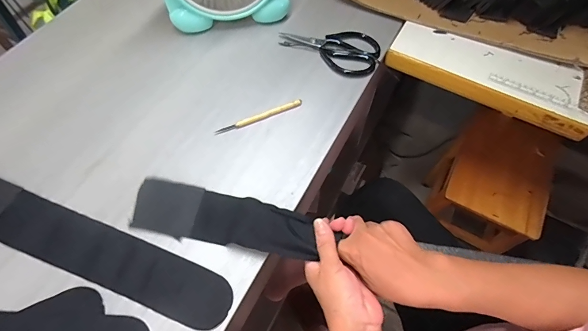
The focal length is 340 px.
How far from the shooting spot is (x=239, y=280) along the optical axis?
0.425 metres

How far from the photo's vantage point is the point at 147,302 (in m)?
0.411

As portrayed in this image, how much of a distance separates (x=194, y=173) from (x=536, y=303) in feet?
1.418

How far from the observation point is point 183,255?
438 mm

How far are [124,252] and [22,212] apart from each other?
159mm

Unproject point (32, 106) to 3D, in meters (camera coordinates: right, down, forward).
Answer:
(-0.433, -0.098, 0.560)

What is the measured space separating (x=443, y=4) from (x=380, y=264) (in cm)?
54.4

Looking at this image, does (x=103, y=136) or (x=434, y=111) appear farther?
(x=434, y=111)

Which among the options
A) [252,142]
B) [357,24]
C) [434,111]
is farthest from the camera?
[434,111]

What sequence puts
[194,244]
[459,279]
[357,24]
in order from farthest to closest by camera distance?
[357,24]
[194,244]
[459,279]

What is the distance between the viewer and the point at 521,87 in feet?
1.867

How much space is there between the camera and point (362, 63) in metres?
0.595

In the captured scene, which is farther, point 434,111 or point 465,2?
point 434,111

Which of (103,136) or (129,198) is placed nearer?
(129,198)

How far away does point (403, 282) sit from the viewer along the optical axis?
34.5 centimetres

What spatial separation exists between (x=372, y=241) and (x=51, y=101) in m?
0.559

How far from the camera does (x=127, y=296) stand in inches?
16.24

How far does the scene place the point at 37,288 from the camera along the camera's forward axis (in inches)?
16.46

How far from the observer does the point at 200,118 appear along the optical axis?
0.543 m

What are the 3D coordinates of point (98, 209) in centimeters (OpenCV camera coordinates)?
(-27.0, 6.1, 46.8)

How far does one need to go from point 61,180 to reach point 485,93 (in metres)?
0.687

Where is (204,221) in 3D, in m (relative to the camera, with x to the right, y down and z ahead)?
(-0.122, 0.076, 0.462)

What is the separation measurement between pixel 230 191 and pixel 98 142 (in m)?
0.228
